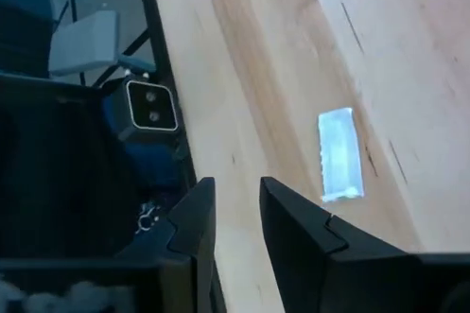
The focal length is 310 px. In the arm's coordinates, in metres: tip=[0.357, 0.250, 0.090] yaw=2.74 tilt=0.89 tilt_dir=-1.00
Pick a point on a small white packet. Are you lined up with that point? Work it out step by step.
Small white packet: at (339, 152)
Spot straight below the gripper: (352, 185)
Gap right in the image ≈ -0.007 m
Gap up in the image ≈ 0.019 m
Image right, in the arm's axes = (cos(yaw), sin(yaw)) = (cos(2.74), sin(2.74)) = (-0.920, 0.391)
Image up, in the arm's axes = (-sin(yaw), cos(yaw)) = (-0.391, -0.920)
Move = gap right · image right + gap up · image up = -0.007 · (-0.920, 0.391) + 0.019 · (-0.391, -0.920) = (-0.001, -0.020) m
New position = tip + move = (0.357, 0.250) + (-0.001, -0.020) = (0.356, 0.230) m
Distance to move = √((-0.001)² + (-0.020)²) = 0.02002 m
Lined up (within 0.02 m)? 0.02002 ≥ 0.02, so no
